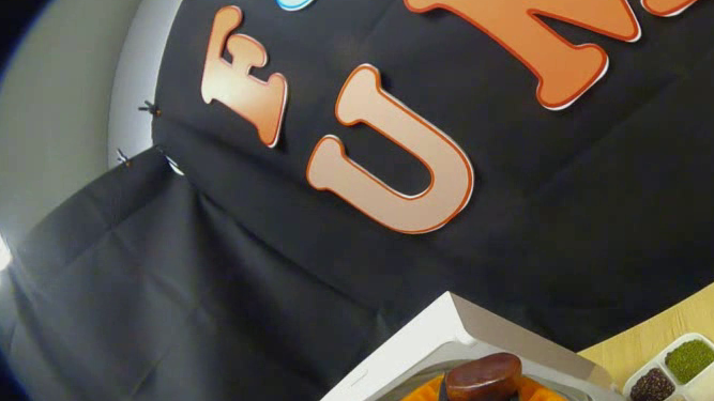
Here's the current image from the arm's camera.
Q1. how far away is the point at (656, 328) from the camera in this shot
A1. I'd estimate 364 millimetres.

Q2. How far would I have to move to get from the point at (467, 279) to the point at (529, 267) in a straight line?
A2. ~127 millimetres

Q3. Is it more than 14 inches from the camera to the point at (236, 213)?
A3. yep

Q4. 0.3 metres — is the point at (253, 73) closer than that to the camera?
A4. nope

